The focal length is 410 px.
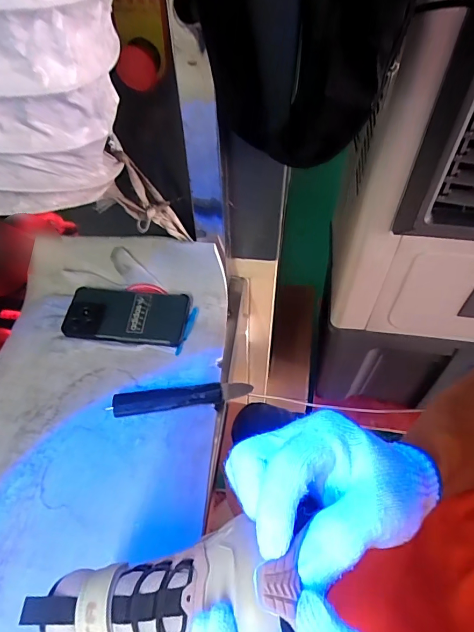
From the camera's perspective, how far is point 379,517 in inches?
9.20

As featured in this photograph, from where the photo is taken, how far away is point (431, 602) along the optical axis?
0.321 m

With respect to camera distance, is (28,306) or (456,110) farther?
(28,306)

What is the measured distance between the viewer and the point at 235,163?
50.0 centimetres

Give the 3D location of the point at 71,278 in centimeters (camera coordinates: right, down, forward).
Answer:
(-24.2, -5.5, 60.7)

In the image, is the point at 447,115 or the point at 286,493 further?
the point at 447,115

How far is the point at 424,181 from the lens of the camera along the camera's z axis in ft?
1.891

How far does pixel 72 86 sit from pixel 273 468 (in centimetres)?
27.2

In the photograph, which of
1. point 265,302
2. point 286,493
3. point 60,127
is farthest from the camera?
point 265,302

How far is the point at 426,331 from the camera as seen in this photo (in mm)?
841

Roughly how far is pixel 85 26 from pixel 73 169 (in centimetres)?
10.5

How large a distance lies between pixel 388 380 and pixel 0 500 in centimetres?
86.4

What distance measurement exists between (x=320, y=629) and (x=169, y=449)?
303 millimetres

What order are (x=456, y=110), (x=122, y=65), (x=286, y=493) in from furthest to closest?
(x=456, y=110) → (x=122, y=65) → (x=286, y=493)

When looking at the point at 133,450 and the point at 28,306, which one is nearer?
the point at 133,450

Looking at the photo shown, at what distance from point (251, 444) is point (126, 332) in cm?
33.6

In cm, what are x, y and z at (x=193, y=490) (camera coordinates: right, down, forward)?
(-4.8, 19.3, 45.7)

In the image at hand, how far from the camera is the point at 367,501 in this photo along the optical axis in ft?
0.782

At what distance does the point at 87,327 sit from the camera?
563 mm

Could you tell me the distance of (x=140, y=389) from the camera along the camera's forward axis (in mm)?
517

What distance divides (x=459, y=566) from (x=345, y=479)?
0.502 feet

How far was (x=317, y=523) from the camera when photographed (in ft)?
0.761

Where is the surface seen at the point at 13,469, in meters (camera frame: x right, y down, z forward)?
(-0.250, 0.172, 0.464)
